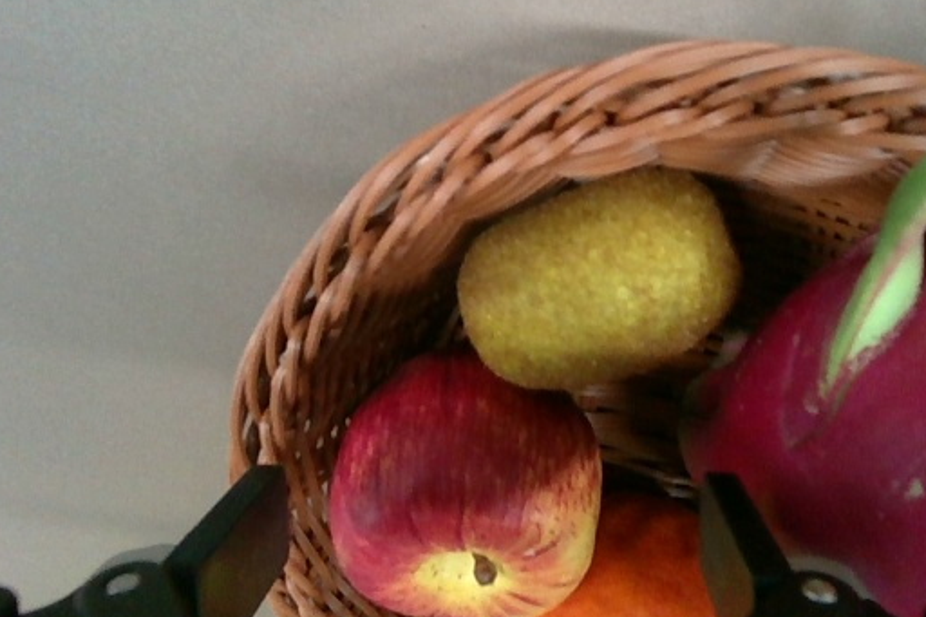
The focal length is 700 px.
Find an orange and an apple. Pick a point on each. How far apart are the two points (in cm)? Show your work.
Orange: pixel (633, 614), depth ≈ 18.5 cm
Apple: pixel (465, 489), depth ≈ 16.0 cm
Gap in the image plane ≈ 5.9 cm
Depth gap = 18.5 − 16.0 = 2.5 cm
Total distance = √(gap in the image plane² + depth gap²) = √(5.9² + 2.5²) = 6.4 cm
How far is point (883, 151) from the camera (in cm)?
14.6
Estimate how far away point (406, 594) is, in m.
0.18
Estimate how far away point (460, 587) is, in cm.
17.5
